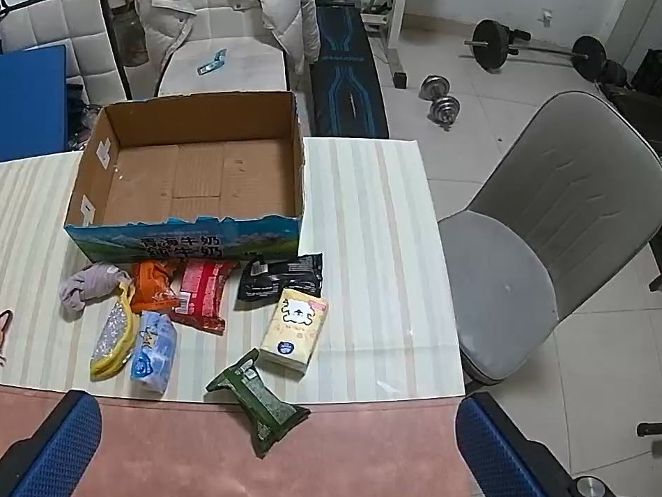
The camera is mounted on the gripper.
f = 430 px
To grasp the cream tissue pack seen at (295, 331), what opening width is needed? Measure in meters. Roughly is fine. 0.07 meters.
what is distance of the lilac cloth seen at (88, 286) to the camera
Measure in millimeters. 594 millimeters.
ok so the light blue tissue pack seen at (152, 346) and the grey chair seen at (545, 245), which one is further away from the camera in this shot The grey chair.
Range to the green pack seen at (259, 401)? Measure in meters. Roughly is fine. 0.50 meters.
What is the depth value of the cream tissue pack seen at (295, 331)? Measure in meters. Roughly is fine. 0.55 meters.
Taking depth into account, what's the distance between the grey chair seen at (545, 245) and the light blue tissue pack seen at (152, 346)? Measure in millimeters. 942 millimeters.
